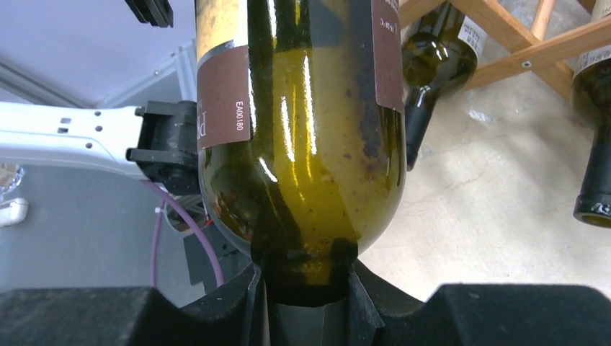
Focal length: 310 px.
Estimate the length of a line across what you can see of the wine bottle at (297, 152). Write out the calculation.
True size ≈ 7.1 cm
Opposite edges: (199, 153), (404, 151)
Size in the image = √((404 - 199)² + (153 - 151)²) = 205 px
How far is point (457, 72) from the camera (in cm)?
28.0
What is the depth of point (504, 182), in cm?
32.3
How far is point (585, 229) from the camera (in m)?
0.287
